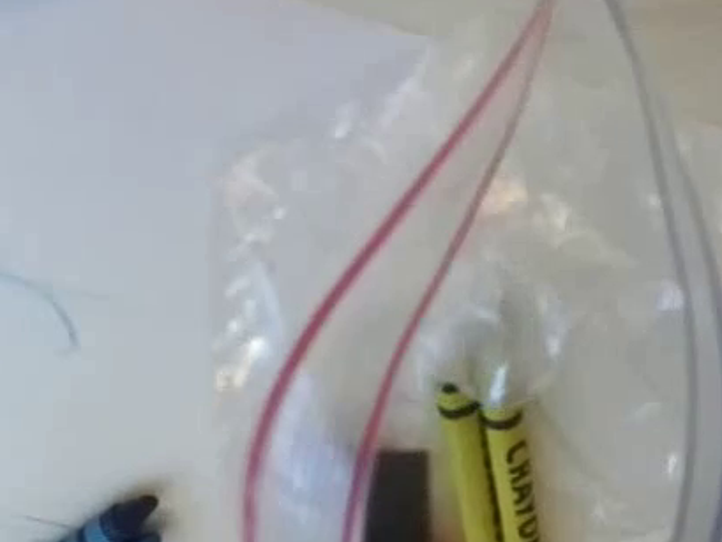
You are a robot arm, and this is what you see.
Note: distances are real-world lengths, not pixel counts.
Q: The spot at pixel column 353, row 200 to the spot at pixel column 378, row 240, how far?
A: 0.01m
Q: For this image, determine the depth of the spot at pixel column 353, row 200.
A: 0.22m
Q: Say whether the spot at pixel column 99, row 203 is located less than 0.5m from the camera that shot this. (yes/no)
A: yes
Q: How far away does the spot at pixel column 378, row 240 sit from the point where this was shot?
A: 0.23m
Q: Is the spot at pixel column 186, row 355 out past 0.3m from the camera? (yes/no)
A: no
Q: Taking depth into account, what's the distance between the spot at pixel column 64, row 175 and the spot at pixel column 198, row 364?
A: 0.05m
Q: please estimate depth for the spot at pixel column 64, row 175
A: 0.22m
